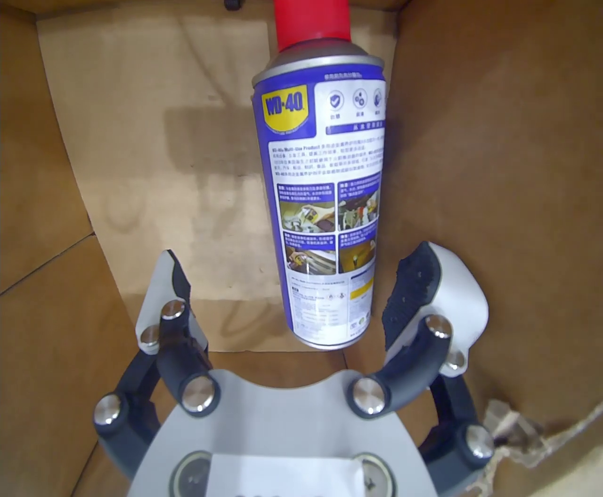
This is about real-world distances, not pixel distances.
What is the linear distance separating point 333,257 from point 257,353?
18.4 cm

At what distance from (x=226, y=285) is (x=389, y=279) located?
0.138 metres

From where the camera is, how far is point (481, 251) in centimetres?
7.9

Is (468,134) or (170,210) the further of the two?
(170,210)

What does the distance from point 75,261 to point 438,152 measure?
0.241 m

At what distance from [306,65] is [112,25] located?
129 millimetres

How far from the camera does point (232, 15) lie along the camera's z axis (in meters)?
0.120

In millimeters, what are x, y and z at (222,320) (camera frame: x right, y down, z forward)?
(-72, 81, 223)

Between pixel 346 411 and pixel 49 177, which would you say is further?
pixel 49 177

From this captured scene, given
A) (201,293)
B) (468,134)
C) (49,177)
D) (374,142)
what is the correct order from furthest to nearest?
(201,293), (49,177), (374,142), (468,134)

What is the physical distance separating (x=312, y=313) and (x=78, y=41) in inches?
8.56

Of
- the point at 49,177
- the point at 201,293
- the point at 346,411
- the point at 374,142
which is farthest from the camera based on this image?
the point at 201,293

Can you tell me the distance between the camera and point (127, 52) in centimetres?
12.4

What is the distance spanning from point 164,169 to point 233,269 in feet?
0.309

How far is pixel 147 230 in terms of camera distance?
0.580 ft

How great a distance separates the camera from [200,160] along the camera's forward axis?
155 mm

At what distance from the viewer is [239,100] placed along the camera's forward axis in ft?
0.457

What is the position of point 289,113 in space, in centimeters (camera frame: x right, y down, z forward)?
(-0.2, -5.2, 9.2)

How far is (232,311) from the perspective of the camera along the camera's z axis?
0.219 m

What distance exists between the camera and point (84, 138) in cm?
14.3

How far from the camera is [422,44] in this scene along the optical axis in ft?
0.342

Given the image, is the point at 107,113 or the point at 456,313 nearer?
the point at 456,313

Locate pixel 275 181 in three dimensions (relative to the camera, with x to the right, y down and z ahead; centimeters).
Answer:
(-0.9, -2.8, 11.1)
